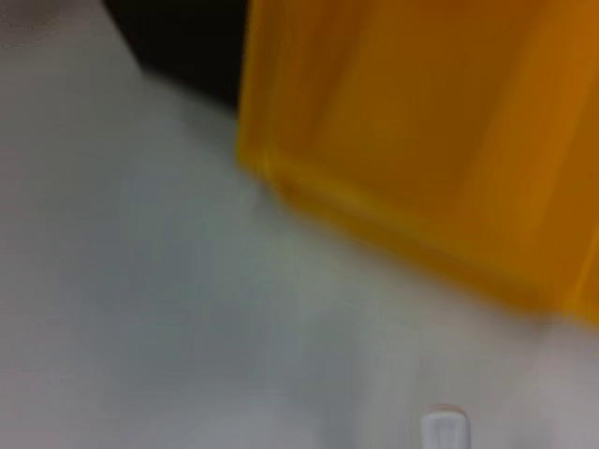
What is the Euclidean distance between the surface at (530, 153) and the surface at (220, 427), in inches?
7.5

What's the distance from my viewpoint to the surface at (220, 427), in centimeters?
24.8

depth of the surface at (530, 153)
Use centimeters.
27.2

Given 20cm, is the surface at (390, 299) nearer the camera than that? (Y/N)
N

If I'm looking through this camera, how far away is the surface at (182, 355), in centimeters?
25.4

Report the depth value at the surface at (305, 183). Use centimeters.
21.6

